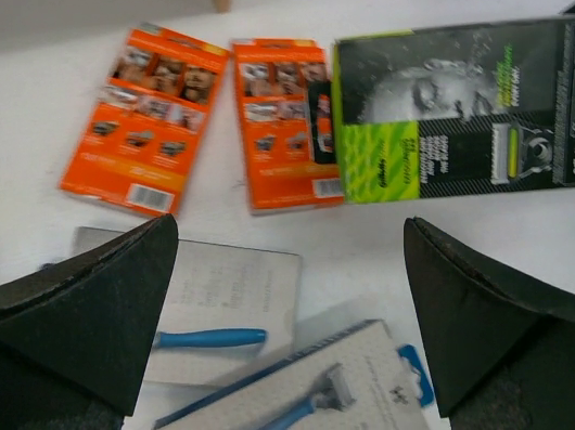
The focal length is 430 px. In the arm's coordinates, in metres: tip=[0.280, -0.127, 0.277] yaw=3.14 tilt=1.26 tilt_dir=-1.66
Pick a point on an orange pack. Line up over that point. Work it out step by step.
Orange pack: pixel (132, 158)
Where the gripper would land: (233, 288)
Error right in the picture ≈ -0.097 m
Error up in the picture ≈ 0.111 m
Picture right, in the arm's axes = (cos(yaw), sin(yaw)) = (cos(3.14), sin(3.14)) = (-1.000, 0.002)
Picture up, in the arm's axes = (-sin(yaw), cos(yaw)) = (-0.002, -1.000)
Move = error right × picture right + error up × picture up = -0.097 × (-1.000, 0.002) + 0.111 × (-0.002, -1.000) = (0.097, -0.111) m
New position = tip + move = (0.280, -0.127) + (0.097, -0.111) = (0.377, -0.238) m
Length of the move = √(0.097² + (-0.111)²) = 0.147 m
Lined up before the move (within 0.02 m)? 0.147 ≥ 0.02, so no
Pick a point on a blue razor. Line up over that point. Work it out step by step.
Blue razor: pixel (215, 338)
Where the gripper would land: (233, 288)
Error right in the picture ≈ -0.012 m
Error up in the picture ≈ -0.039 m
Picture right, in the arm's axes = (cos(yaw), sin(yaw)) = (cos(3.14), sin(3.14)) = (-1.000, 0.002)
Picture up, in the arm's axes = (-sin(yaw), cos(yaw)) = (-0.002, -1.000)
Move = error right × picture right + error up × picture up = -0.012 × (-1.000, 0.002) + (-0.039) × (-0.002, -1.000) = (0.012, 0.039) m
New position = tip + move = (0.280, -0.127) + (0.012, 0.039) = (0.292, -0.088) m
Length of the move = √(0.012² + 0.039²) = 0.041 m
Lined up before the move (within 0.02 m)? 0.041 ≥ 0.02, so no
